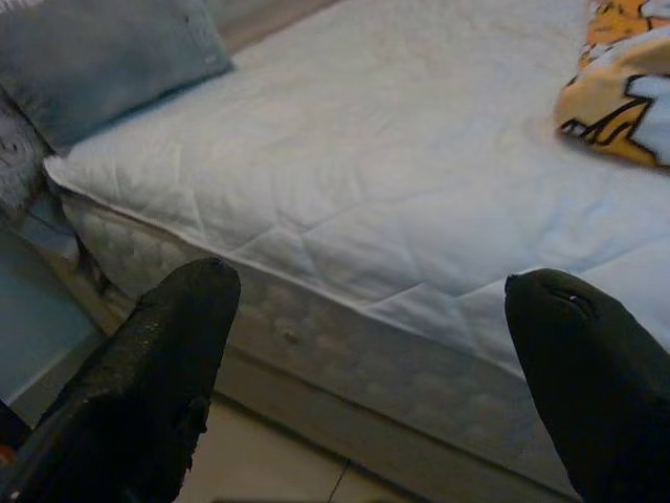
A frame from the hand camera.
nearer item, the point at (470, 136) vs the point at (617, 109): the point at (617, 109)
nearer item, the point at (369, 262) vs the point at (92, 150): the point at (369, 262)
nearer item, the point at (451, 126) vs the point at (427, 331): the point at (427, 331)
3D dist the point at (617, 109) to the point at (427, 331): 27.8cm
